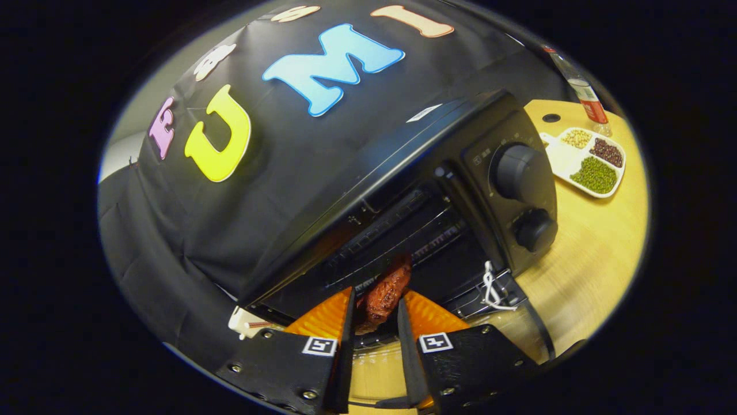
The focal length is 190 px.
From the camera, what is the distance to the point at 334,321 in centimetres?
8.8

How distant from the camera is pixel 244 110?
0.367m

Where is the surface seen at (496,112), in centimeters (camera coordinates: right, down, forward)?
(6.6, -5.9, 6.8)

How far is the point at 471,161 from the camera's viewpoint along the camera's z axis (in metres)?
0.084

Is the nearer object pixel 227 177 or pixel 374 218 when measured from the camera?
pixel 374 218

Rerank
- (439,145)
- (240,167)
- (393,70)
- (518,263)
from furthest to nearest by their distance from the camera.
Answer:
1. (240,167)
2. (393,70)
3. (518,263)
4. (439,145)

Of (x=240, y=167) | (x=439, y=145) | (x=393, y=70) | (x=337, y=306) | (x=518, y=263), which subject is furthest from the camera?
(x=240, y=167)

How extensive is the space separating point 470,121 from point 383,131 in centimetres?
39.5

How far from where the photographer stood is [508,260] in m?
0.128

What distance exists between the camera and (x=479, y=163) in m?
0.084

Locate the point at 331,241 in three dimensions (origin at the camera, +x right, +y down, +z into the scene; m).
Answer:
(-0.022, 0.020, 0.104)

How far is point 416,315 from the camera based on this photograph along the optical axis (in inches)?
3.62

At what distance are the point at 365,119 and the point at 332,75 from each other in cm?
17.7

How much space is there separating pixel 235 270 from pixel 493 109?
34.32 inches

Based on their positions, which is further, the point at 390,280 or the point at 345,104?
the point at 345,104

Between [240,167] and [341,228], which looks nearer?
[341,228]

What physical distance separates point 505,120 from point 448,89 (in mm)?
417

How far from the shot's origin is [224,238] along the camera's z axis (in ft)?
1.755

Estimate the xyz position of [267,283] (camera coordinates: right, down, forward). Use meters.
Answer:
(-0.087, 0.069, 0.128)

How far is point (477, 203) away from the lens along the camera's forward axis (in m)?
0.099

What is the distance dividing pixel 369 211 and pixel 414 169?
3.3 cm

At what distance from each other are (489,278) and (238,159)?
622 mm

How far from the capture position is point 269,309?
16.5cm
